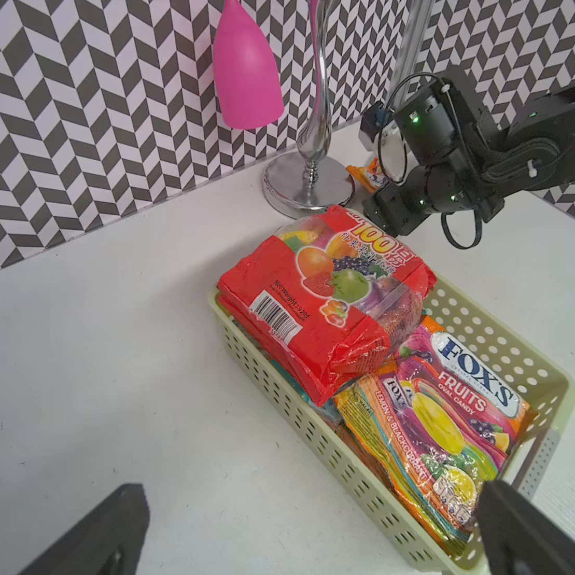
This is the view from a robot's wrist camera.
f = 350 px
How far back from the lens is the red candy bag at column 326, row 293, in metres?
0.31 m

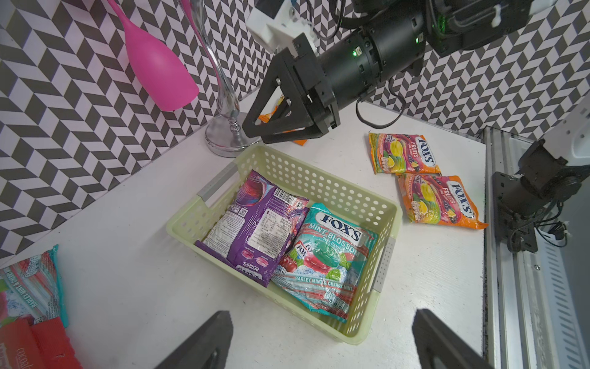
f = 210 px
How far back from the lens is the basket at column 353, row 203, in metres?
0.37 m

